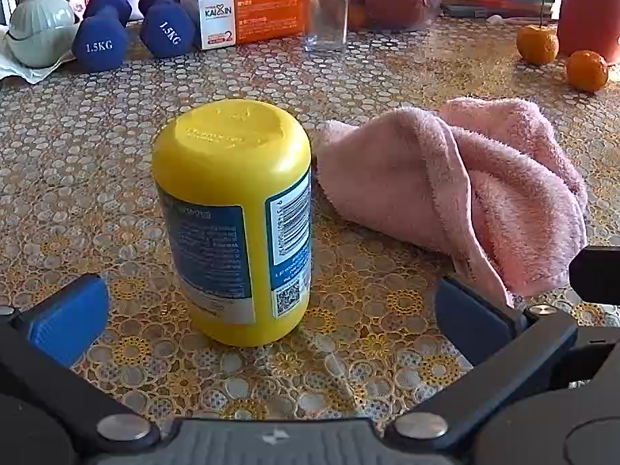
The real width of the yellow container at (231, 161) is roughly 5.7 centimetres.
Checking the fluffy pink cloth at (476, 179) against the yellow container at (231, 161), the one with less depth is the yellow container.
